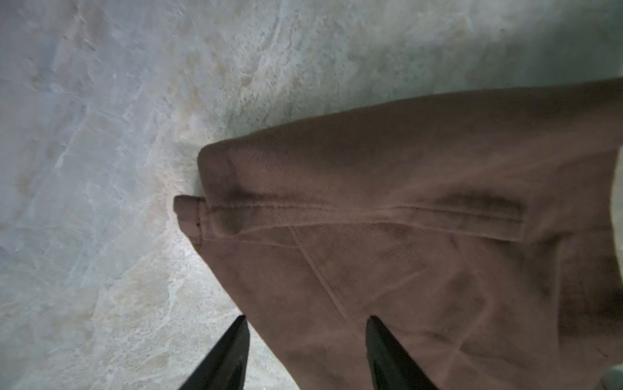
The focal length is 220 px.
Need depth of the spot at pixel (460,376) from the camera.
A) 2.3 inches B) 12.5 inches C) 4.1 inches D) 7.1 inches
D

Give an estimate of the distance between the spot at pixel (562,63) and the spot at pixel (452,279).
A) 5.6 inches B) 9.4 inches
A

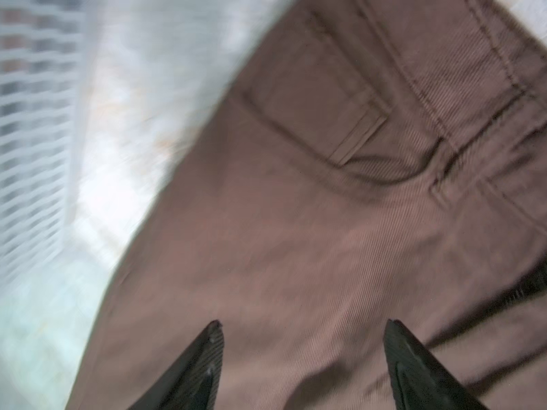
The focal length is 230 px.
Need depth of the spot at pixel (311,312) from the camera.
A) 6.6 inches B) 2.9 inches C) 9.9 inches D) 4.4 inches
A

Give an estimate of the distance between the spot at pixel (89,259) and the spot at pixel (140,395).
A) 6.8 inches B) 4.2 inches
A

